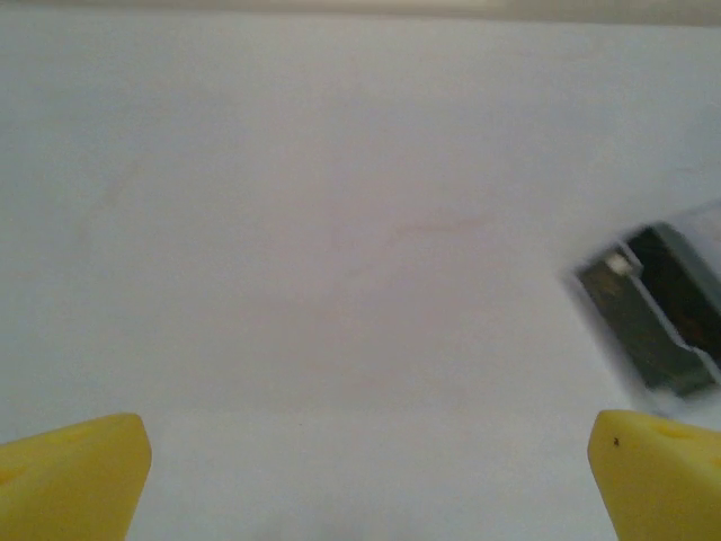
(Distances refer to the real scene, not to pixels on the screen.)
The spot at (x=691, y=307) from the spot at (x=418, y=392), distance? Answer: 15.8cm
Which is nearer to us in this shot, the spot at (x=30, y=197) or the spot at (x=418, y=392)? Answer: the spot at (x=418, y=392)
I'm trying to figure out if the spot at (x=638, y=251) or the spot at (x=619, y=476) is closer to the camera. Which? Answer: the spot at (x=619, y=476)
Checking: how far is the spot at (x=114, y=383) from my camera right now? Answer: 25.4cm
